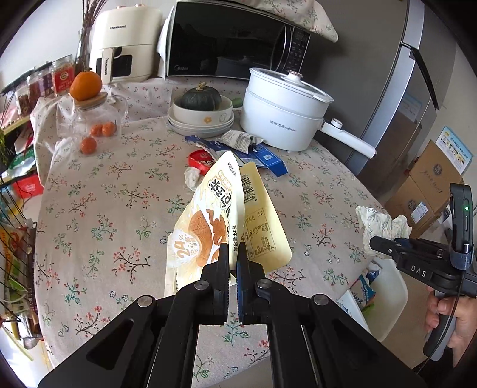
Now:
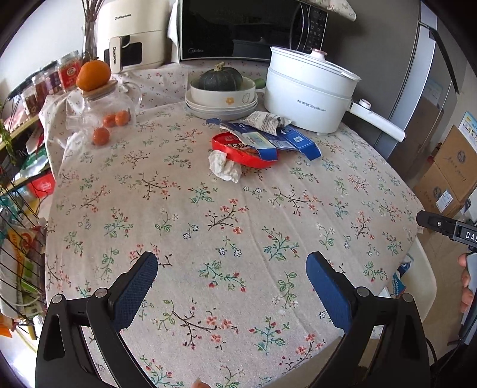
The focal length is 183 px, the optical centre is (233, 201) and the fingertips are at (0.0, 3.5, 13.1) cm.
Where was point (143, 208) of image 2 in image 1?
[126, 215]
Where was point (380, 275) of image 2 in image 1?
[340, 280]
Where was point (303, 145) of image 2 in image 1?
[271, 163]
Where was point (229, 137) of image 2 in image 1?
[204, 154]
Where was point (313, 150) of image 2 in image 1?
[280, 168]
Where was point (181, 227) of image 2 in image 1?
[159, 233]
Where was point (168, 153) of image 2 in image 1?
[149, 166]
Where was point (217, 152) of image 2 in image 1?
[192, 169]
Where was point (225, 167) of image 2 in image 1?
[198, 182]
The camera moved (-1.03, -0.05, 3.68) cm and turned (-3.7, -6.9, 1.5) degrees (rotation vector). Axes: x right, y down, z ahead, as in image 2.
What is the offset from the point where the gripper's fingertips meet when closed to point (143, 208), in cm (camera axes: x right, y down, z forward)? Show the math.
Same point in image 1: (126, 215)
Lens distortion: too large to triangulate
Estimated depth ≈ 23.0 cm
Right of the camera ≈ -12.3 cm
Down from the camera ≈ 1.0 cm
Offset = (right, down, depth) - fingertips = (-12.3, 1.0, 23.0) - (0.0, 3.5, 13.1) = (-12.3, -2.5, 9.9) cm
Between the fingers? no
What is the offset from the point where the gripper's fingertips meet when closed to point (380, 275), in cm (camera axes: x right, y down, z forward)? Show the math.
Same point in image 1: (340, 280)
Lens distortion: too large to triangulate
Estimated depth ≈ 18.8 cm
Right of the camera ≈ 21.8 cm
Down from the camera ≈ 10.9 cm
Offset = (right, down, depth) - fingertips = (21.8, 10.9, 18.8) - (0.0, 3.5, 13.1) = (21.8, 7.4, 5.7) cm
Between the fingers? no
